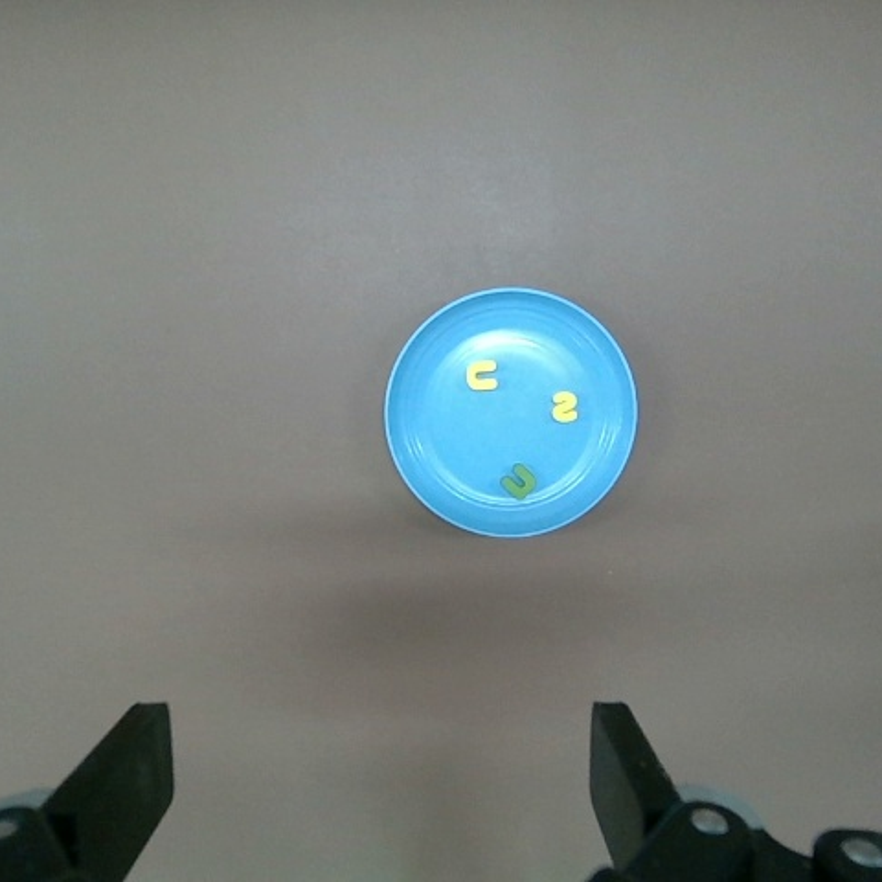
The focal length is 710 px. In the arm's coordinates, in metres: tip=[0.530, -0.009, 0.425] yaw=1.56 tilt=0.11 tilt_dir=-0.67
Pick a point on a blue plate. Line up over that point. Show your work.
Blue plate: pixel (441, 432)
Going straight down, the gripper lands at: (450, 434)
Offset right in the image ≈ -0.007 m
Offset up in the image ≈ 0.001 m
Image right, in the arm's axes = (cos(yaw), sin(yaw)) = (cos(1.56), sin(1.56)) = (0.011, 1.000)
Image up, in the arm's axes = (-sin(yaw), cos(yaw)) = (-1.000, 0.011)
Move = offset right × image right + offset up × image up = -0.007 × (0.011, 1.000) + 0.001 × (-1.000, 0.011) = (-0.001, -0.007) m
Goal = tip + move = (0.530, -0.009) + (-0.001, -0.007) = (0.529, -0.016) m
Distance to move = √((-0.001)² + (-0.007)²) = 0.007 m
Lined up to begin with (within 0.02 m)? 0.007 < 0.02, so yes
